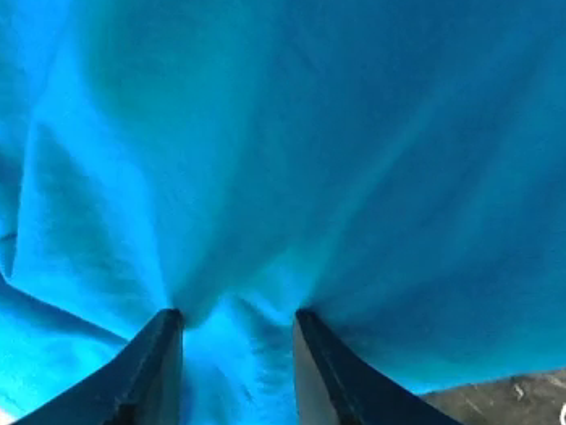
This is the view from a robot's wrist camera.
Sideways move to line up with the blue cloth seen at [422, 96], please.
Right: 2.6 cm

